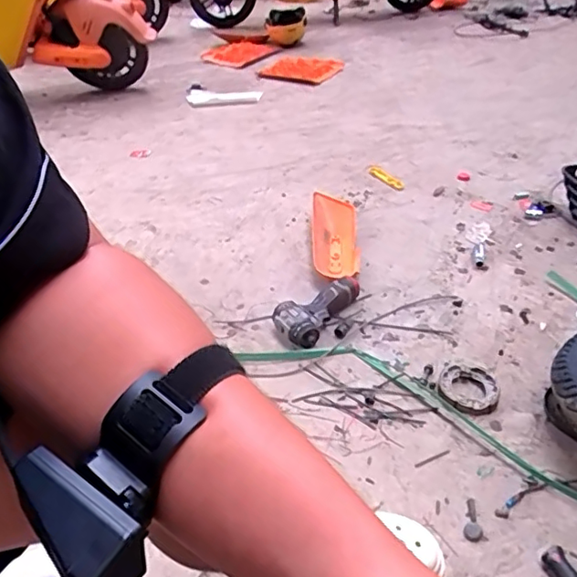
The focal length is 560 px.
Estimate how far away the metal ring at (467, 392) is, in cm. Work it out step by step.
Edges: (436, 389), (499, 389)
Real span ~ 11.1 cm
Span in the image = 499 - 436 = 63 px
Depth = focal length * real span / span in the image = 560 * 11.1 / 63 = 98.7 cm
